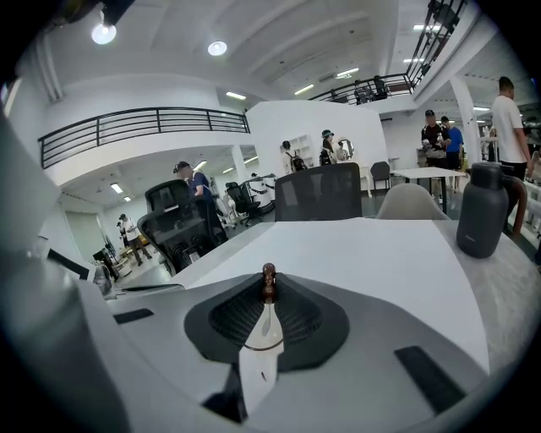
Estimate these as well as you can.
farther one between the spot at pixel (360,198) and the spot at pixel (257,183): the spot at pixel (257,183)
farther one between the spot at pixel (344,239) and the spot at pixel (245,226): the spot at pixel (245,226)
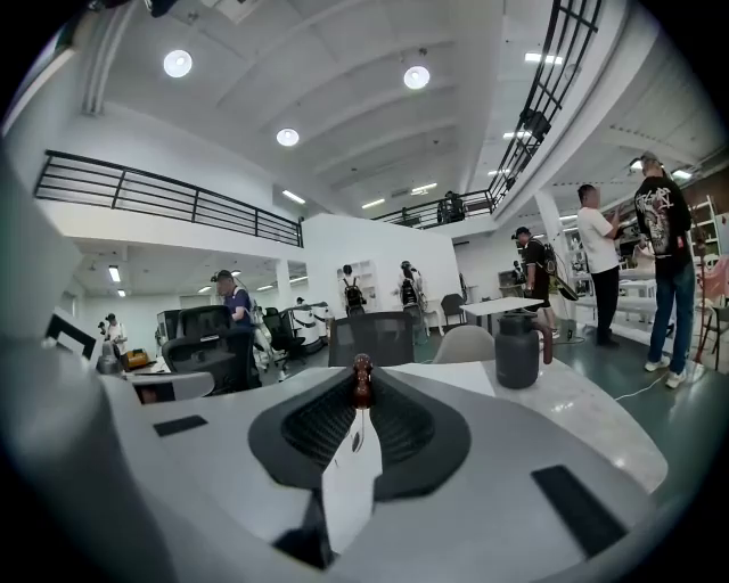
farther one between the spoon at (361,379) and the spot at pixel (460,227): the spot at pixel (460,227)
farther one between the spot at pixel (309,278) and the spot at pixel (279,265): the spot at pixel (309,278)
